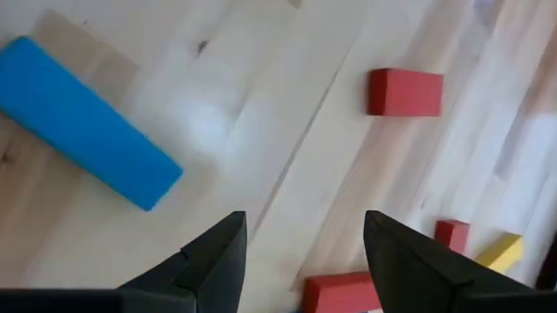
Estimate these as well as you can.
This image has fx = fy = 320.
In the frame, is the blue block near x=22, y=81 to the right or to the left of the yellow block near x=501, y=254?
1. right 2. left
Answer: 2.
Horizontal position check: is the yellow block near x=501, y=254 right or left of the red block near x=403, y=90 in the image?
1. left 2. right
Answer: 2.
In the image, is the yellow block near x=501, y=254 down or up with respect to the red block near x=403, y=90?
1. down 2. up
Answer: 1.
If the gripper moves 390 mm forward, will its fingertips overshoot the yellow block near x=501, y=254?
1. Yes 2. No
Answer: 1.
The blue block near x=22, y=81 is the goal: which vertical direction on screen gets the yellow block near x=501, y=254 there?
1. up 2. down
Answer: 1.
